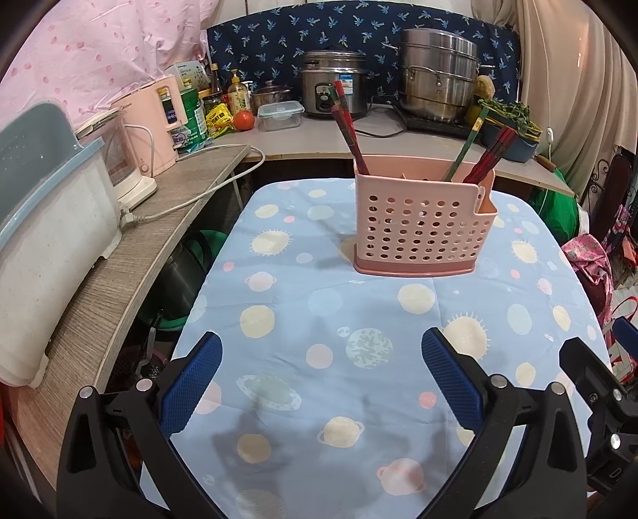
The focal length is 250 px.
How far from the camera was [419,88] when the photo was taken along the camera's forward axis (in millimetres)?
580

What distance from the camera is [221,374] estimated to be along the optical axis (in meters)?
0.240

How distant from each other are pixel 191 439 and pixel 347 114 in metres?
0.402

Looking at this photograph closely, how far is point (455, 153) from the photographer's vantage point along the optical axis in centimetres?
55.8

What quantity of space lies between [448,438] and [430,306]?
0.540ft

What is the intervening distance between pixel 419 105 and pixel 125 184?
33.09 inches

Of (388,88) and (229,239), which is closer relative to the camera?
(229,239)

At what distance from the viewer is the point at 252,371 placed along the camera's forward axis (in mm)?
243

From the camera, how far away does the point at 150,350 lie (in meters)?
0.424

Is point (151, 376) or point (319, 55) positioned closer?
point (151, 376)

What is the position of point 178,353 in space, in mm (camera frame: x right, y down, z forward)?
(-181, 121, 259)

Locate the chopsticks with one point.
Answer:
(347, 124)

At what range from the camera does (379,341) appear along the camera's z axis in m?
0.261

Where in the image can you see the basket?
(423,224)

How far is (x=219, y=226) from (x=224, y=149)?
0.783 ft

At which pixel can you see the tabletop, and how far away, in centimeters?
(359, 319), 28.2 centimeters

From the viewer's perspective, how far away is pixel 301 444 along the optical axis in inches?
7.34

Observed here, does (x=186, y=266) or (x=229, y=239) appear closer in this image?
(x=229, y=239)

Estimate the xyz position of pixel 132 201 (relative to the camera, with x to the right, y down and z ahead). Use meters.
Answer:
(-0.375, -0.114, 0.374)

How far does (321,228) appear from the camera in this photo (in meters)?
0.406
